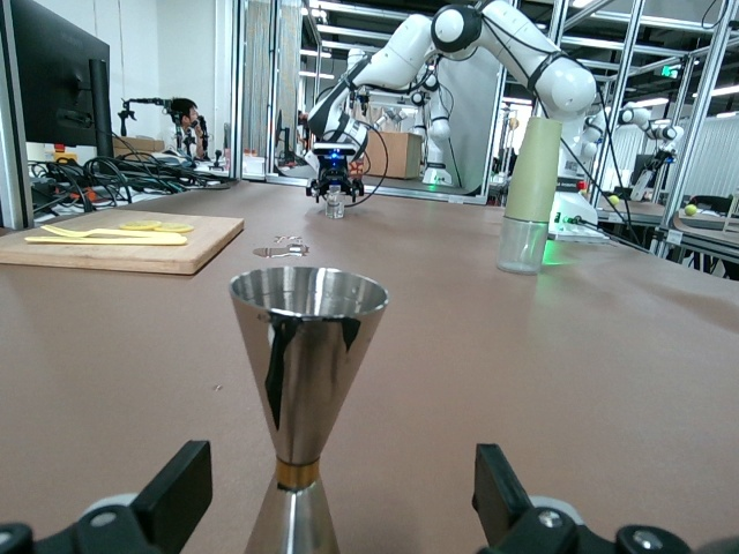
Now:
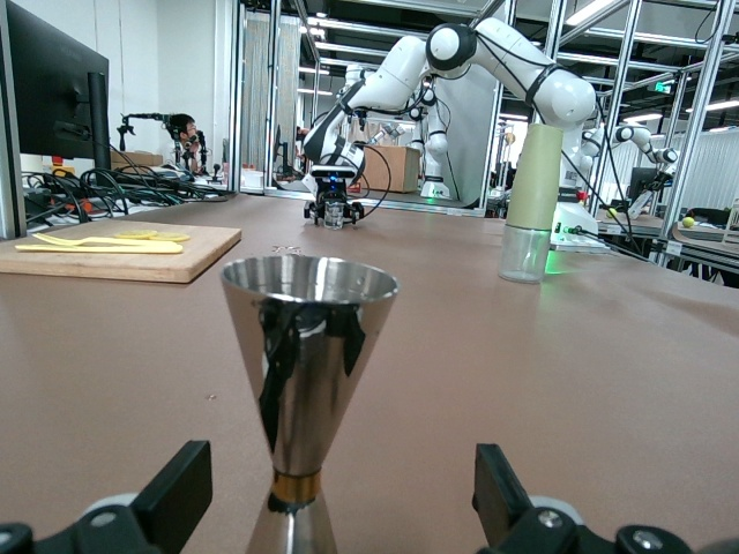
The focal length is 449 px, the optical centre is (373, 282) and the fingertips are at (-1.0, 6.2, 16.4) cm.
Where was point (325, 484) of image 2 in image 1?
[323, 471]
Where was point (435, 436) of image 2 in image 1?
[432, 428]
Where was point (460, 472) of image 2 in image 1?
[455, 463]
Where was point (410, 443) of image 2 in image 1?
[407, 434]
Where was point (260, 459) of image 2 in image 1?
[264, 447]
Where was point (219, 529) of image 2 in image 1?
[228, 510]
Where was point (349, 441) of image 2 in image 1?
[347, 430]
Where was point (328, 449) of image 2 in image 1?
[325, 440]
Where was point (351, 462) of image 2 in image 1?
[349, 450]
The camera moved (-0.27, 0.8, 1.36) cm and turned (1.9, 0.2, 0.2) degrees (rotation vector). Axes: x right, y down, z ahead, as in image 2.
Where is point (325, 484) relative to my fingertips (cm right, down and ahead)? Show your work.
In image 1: (323, 471)
Lens distortion: small
With the camera's turn undone = (323, 471) rotated by (-1.9, -0.2, -0.2) degrees = (321, 489)
Parallax in y = 489 - 484 = 5 px, too small to triangulate
Depth by eye: about 20.8 cm
Right of the camera = (x - centre x) * depth / focal length = (325 - 373) * 20.8 / 449 = -2.2 cm
Down from the camera = (y - centre y) * depth / focal length = (484 - 282) * 20.8 / 449 = 9.4 cm
From the fingertips = (right, down, depth) - fingertips = (-2.2, 9.4, 20.8) - (-1.0, 6.2, 16.4) = (-1.2, 3.2, 4.4) cm
Is that point where the fingertips would close? no
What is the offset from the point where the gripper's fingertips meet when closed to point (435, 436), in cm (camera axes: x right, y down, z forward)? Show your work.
In image 1: (432, 428)
Lens distortion: small
With the camera's turn undone = (432, 428) rotated by (-1.9, -0.2, -0.2) degrees = (432, 444)
Parallax in y = 444 - 436 = 8 px, too small to triangulate
Depth by eye: about 25.6 cm
Right of the camera = (x - centre x) * depth / focal length = (435 - 373) * 25.6 / 449 = 3.5 cm
Down from the camera = (y - centre y) * depth / focal length = (436 - 282) * 25.6 / 449 = 8.8 cm
From the fingertips = (right, down, depth) - fingertips = (3.5, 8.8, 25.6) - (-1.0, 6.2, 16.4) = (4.5, 2.6, 9.2) cm
Is that point where the fingertips would close? no
